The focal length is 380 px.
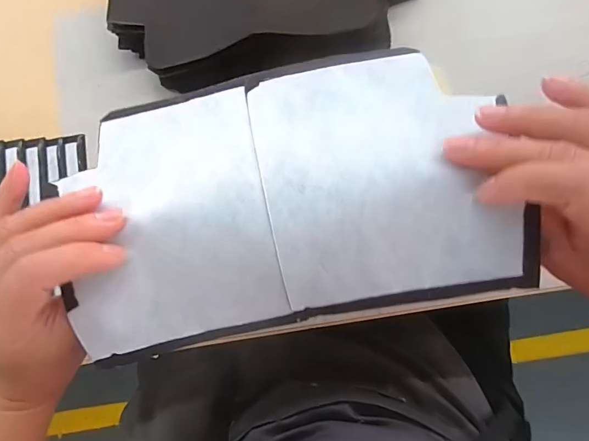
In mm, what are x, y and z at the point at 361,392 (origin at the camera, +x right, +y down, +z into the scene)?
(67, 174, 386)

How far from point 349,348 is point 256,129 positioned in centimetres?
31.6

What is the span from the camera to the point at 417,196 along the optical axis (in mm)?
218

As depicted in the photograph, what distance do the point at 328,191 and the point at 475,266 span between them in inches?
3.66

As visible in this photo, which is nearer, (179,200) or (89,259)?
(89,259)

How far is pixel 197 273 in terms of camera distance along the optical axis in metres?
0.22

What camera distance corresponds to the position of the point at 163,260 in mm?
214

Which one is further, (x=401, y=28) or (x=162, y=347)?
(x=401, y=28)

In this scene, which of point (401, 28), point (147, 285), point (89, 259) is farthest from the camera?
point (401, 28)

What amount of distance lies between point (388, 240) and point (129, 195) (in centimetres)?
15.3

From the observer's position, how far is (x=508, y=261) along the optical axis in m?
0.22

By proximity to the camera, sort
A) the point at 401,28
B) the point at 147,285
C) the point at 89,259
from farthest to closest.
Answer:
the point at 401,28, the point at 147,285, the point at 89,259

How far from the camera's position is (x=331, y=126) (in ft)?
0.76

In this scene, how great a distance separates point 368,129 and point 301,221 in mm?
68

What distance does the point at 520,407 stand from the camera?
1.496ft

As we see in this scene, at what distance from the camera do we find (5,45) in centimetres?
40.0

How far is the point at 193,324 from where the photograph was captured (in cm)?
22.2

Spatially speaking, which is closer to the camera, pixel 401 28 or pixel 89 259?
pixel 89 259

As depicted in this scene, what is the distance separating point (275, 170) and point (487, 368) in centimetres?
38.4

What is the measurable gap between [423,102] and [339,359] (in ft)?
1.03

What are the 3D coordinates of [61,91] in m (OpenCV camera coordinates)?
(-0.243, -0.135, 0.389)

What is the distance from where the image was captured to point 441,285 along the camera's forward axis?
8.85 inches

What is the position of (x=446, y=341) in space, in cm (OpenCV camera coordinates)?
(17.9, 14.4, 46.1)
